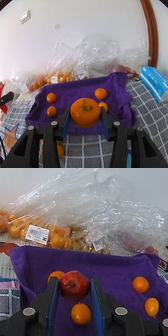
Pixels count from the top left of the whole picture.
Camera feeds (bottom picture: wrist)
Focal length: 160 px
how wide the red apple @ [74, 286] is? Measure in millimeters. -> 23
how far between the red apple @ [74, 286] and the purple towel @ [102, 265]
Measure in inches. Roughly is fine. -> 11
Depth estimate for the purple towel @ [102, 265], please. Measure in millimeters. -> 370
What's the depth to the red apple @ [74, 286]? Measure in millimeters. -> 109
